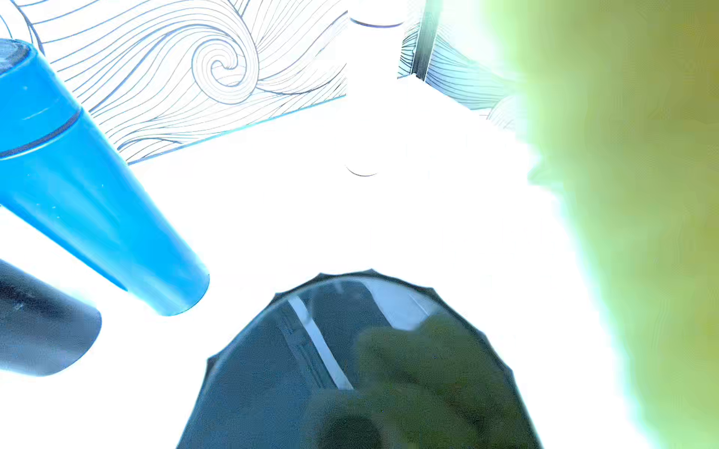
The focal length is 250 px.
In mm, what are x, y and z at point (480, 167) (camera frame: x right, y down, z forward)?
(220, -101, 440)

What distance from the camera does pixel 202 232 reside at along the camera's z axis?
1.107 ft

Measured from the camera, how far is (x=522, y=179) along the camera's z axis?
42.7 centimetres

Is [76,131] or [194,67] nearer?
[76,131]

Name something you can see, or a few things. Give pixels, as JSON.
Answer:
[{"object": "cloth", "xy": [623, 195]}]

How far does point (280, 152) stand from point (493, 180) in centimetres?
36.6

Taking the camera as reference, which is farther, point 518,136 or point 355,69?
point 518,136

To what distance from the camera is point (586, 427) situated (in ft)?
0.746

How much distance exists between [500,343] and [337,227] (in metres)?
0.229

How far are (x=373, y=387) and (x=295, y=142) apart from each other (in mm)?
386

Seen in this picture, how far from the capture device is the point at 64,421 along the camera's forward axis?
0.218 metres

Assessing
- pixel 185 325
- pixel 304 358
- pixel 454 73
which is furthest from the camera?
pixel 454 73

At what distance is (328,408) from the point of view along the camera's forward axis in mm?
222

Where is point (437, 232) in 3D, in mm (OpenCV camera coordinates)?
(116, 5, 353)

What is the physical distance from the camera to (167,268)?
0.735 ft

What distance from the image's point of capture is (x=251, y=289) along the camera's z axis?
0.965 feet

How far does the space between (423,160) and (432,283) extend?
226mm

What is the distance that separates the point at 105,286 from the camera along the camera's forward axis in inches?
11.38
